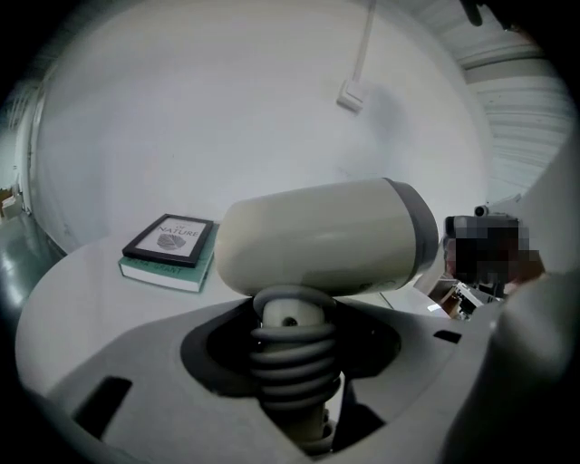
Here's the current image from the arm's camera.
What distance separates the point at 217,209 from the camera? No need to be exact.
44 centimetres

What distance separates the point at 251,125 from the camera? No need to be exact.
36 centimetres

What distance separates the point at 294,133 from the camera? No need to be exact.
38 centimetres

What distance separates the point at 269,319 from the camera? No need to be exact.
7 centimetres

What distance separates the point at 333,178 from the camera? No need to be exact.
45 centimetres

